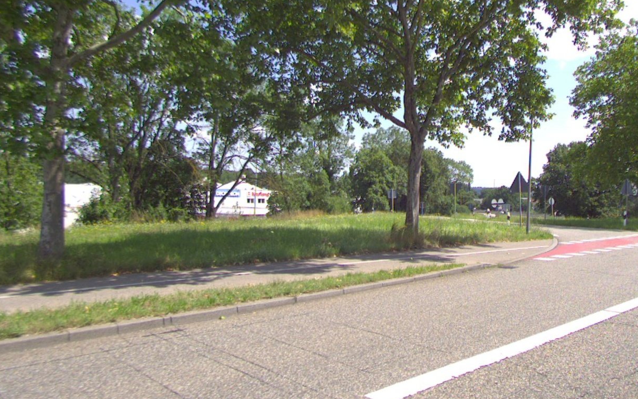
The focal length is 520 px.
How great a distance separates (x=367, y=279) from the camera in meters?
9.02

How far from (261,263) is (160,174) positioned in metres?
35.8

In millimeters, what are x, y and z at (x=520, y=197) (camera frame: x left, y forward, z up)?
(-9968, 24903, 122)

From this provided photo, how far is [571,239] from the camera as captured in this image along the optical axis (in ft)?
66.5

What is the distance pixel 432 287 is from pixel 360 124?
44.0 ft

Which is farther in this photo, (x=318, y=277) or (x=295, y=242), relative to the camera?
(x=295, y=242)

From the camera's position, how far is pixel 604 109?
36999 mm

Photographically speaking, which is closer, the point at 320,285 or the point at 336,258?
the point at 320,285

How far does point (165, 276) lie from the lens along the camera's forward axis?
9.72 m

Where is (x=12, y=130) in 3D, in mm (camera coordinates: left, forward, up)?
(5184, 9397, 1123)

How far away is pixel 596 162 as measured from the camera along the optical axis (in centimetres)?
3668

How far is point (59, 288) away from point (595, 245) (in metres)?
16.3

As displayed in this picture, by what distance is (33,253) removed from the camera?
9.68 meters

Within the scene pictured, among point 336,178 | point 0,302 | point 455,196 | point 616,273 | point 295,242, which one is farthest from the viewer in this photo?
point 336,178

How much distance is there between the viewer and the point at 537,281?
377 inches

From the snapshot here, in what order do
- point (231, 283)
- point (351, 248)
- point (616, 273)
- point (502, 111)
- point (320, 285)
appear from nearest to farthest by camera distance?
point (320, 285) → point (231, 283) → point (616, 273) → point (351, 248) → point (502, 111)

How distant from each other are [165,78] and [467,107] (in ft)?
44.5

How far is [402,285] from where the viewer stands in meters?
9.08

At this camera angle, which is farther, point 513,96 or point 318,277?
point 513,96

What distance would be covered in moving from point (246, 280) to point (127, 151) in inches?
1195

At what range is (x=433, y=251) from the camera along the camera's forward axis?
14843 mm

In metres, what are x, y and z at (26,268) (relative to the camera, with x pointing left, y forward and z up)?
(4.95, 9.37, -1.14)

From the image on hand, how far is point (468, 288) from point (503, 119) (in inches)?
480
